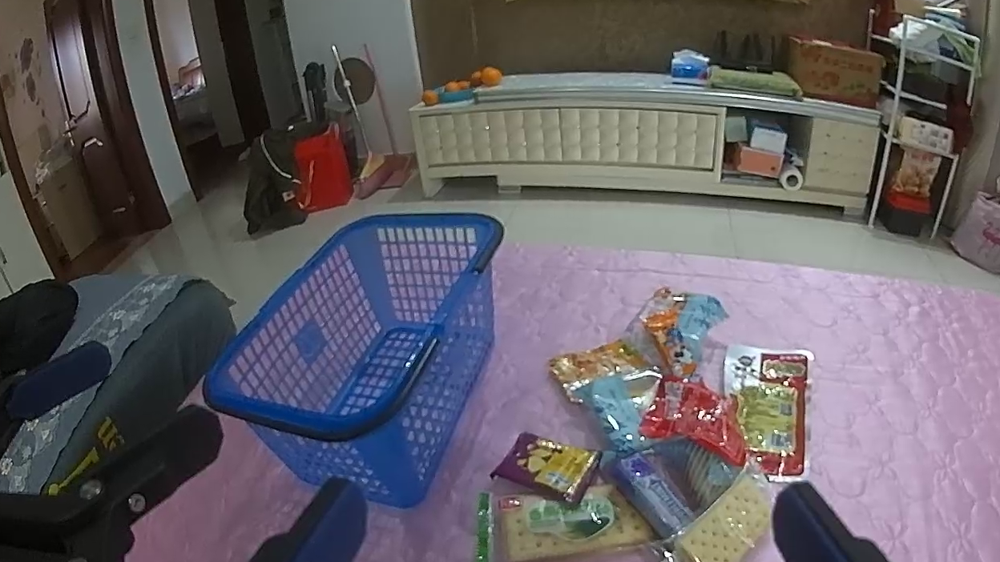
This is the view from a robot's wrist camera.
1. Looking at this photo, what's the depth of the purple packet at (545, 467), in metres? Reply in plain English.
The purple packet at (545, 467) sits 0.358 metres from the camera.
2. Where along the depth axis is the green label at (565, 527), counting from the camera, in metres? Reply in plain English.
Seen from the camera, the green label at (565, 527) lies at a depth of 0.316 metres.
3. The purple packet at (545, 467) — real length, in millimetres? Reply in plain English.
The estimated length of the purple packet at (545, 467) is 72 millimetres.
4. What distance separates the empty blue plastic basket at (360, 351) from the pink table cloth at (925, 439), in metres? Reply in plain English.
distance from the empty blue plastic basket at (360, 351) to the pink table cloth at (925, 439) is roughly 0.563 metres
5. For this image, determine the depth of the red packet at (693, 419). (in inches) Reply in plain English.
Along the camera's viewing axis, the red packet at (693, 419) is 13.7 inches out.
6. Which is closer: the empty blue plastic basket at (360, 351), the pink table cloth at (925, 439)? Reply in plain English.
Of the two, the empty blue plastic basket at (360, 351) and the pink table cloth at (925, 439), the one nearest the camera is the pink table cloth.
